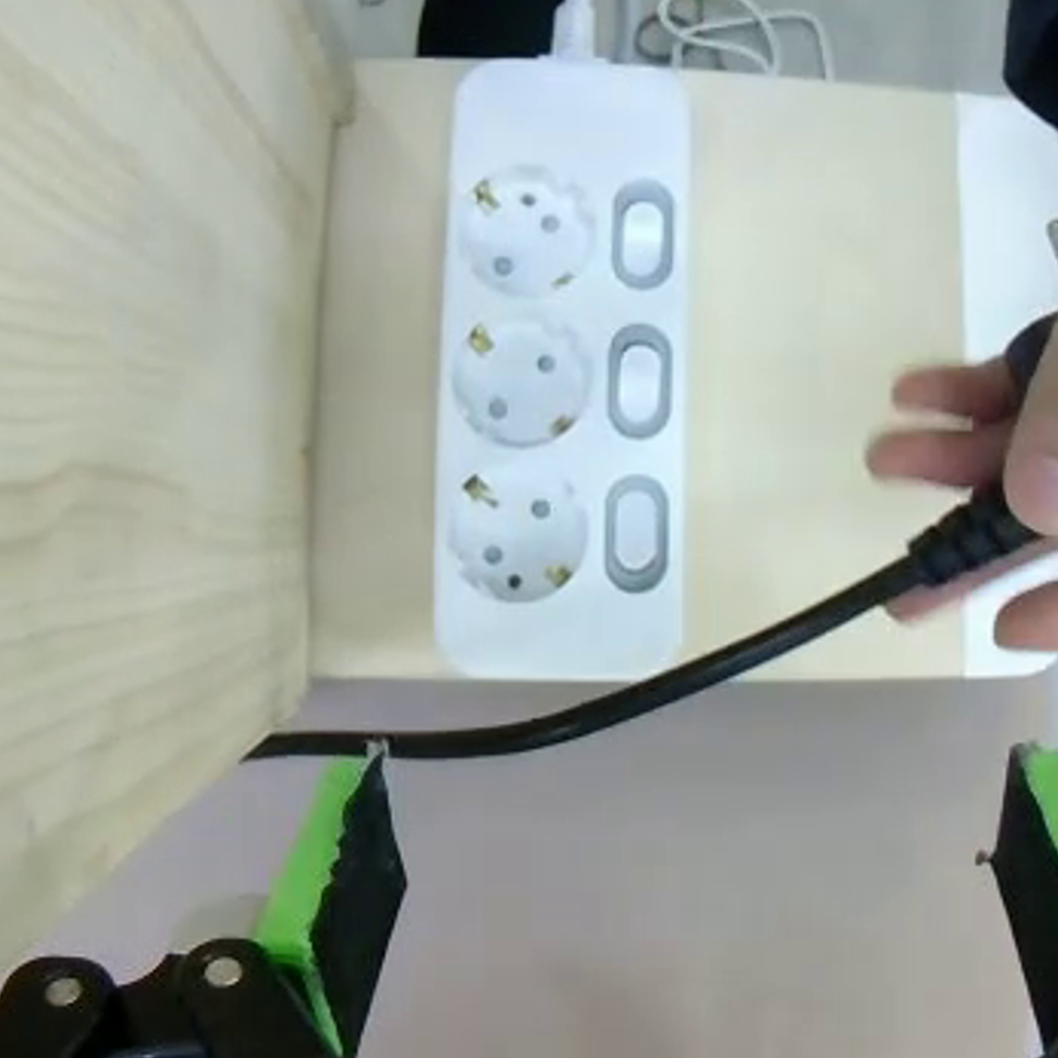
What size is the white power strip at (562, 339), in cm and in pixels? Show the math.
True size ≈ 17.6 cm
Edges: (558, 678), (567, 63)
Apparent size = sqrt((567 - 558)^2 + (678 - 63)^2) = 615 px
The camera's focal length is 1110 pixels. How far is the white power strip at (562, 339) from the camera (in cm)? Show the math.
Distance = focal length * true size / apparent size = 1110 * 17.6 / 615 = 31.8 cm
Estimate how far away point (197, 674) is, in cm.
21.6
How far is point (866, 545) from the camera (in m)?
0.353
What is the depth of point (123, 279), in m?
0.166
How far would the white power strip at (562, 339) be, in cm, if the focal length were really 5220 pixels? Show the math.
Distance = focal length * true size / apparent size = 5220 * 17.6 / 615 = 149.4 cm
